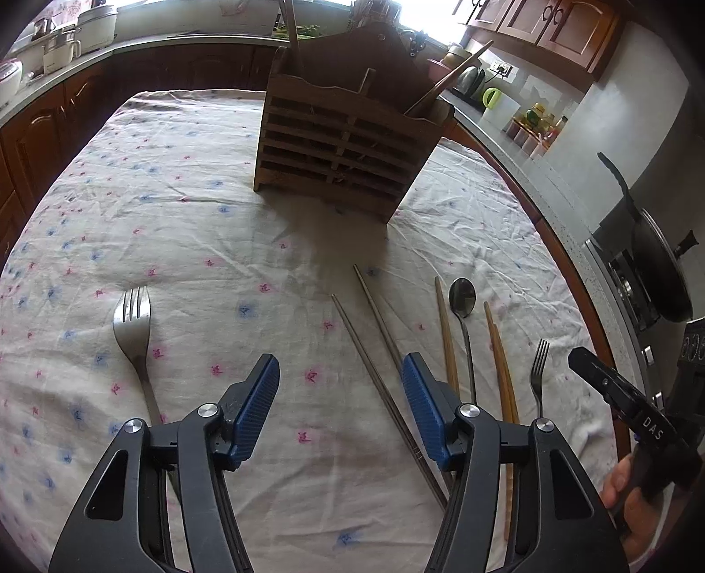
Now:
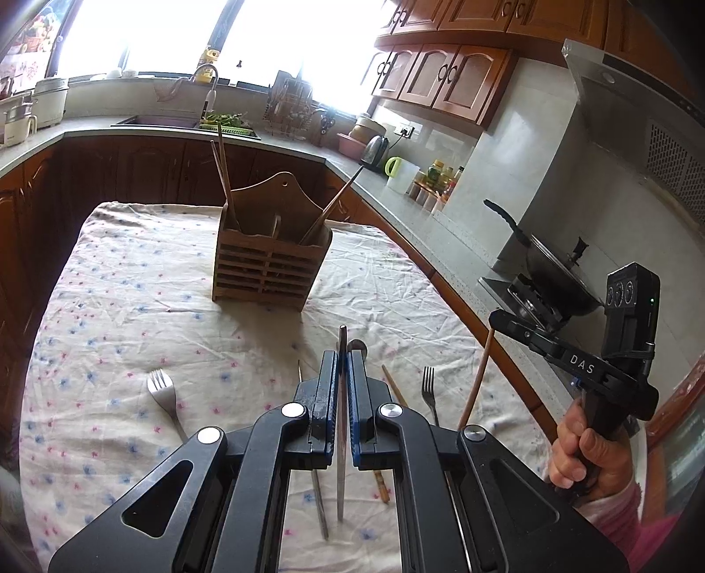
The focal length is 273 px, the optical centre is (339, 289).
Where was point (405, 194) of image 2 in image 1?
[502, 130]
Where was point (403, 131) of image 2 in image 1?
[500, 68]
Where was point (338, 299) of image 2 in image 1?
[437, 218]
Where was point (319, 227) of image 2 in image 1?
[432, 100]
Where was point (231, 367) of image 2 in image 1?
[259, 292]
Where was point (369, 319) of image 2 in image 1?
[476, 254]
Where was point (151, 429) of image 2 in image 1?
[107, 387]
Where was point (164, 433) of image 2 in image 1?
[123, 397]
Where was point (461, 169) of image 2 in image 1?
[564, 118]
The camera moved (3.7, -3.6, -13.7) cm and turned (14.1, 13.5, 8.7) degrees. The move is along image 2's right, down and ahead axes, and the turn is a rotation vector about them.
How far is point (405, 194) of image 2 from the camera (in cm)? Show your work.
Match in image 1: (502, 130)
Lens distortion: too large to triangulate
Estimated depth: about 128.1 cm
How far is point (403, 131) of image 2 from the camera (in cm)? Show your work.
Match in image 1: (500, 68)
Lens distortion: too large to triangulate
Estimated depth: about 158.2 cm
